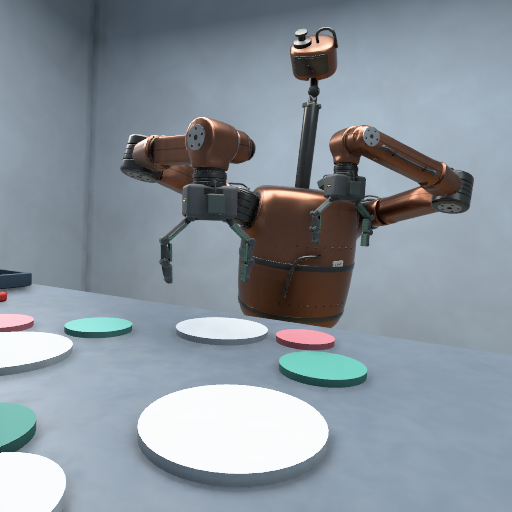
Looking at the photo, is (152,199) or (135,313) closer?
(135,313)

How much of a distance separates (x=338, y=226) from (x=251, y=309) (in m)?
0.398

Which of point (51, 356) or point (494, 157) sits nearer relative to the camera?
point (51, 356)

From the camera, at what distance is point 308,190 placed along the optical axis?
1.328 meters

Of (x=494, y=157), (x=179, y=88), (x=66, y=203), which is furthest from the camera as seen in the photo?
(x=66, y=203)

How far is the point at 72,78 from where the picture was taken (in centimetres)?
285.9

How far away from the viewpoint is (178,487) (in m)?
0.327

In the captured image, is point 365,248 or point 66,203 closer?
point 365,248

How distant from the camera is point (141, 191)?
2.864 metres

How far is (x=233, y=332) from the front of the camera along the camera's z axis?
2.569 feet

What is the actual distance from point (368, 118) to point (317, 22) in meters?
0.631

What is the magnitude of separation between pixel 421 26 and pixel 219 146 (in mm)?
1897

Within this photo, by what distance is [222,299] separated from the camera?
8.631ft

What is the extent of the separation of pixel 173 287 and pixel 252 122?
1175 mm

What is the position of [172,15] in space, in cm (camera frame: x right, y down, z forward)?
(-54.4, -156.7, 271.5)

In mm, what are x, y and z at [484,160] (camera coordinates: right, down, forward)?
(1104, -461, 2014)

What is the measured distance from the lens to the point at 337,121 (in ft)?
7.540

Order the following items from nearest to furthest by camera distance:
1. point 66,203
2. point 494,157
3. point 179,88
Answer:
point 494,157, point 179,88, point 66,203

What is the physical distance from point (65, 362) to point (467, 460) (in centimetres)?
51.7

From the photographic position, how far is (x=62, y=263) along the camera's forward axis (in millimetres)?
2900

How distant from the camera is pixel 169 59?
2.736 meters

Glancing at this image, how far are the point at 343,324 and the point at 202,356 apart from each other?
1.768m

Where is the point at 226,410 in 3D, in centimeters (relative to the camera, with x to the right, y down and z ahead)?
(-3.1, 16.5, 44.5)
